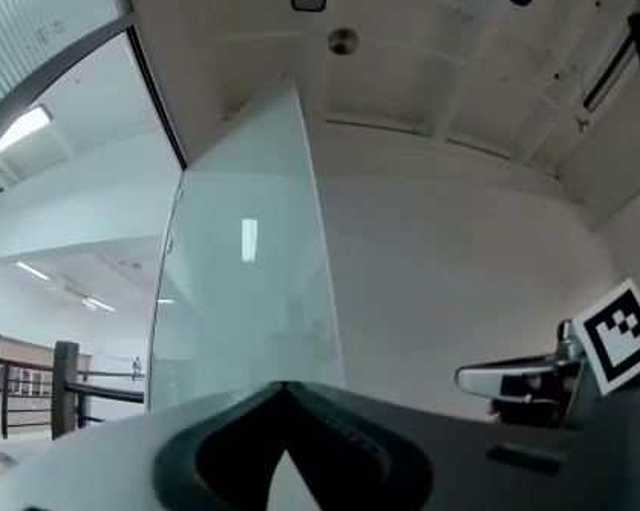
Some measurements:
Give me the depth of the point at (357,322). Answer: 1.300 m.
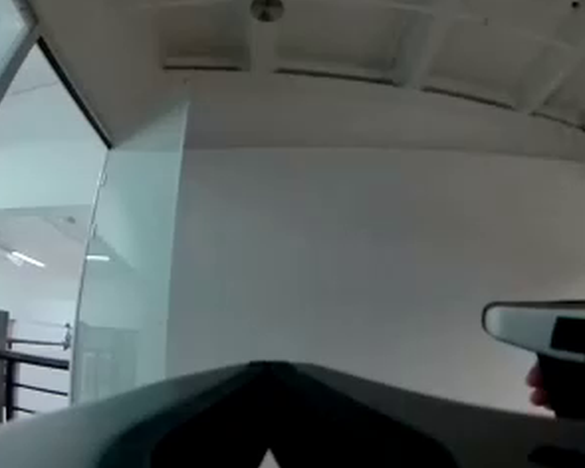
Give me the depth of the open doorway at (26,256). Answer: 2.825 m.
